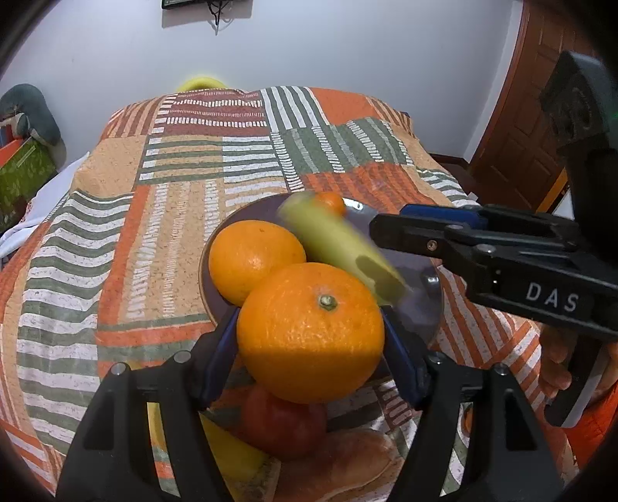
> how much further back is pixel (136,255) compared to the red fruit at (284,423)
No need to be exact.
~8 cm
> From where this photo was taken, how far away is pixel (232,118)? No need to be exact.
~36 cm
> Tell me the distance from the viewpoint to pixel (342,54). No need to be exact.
~91 cm
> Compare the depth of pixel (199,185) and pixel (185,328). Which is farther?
pixel (199,185)
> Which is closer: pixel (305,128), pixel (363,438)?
pixel (363,438)
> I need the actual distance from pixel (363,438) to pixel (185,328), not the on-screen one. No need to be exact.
~13 cm
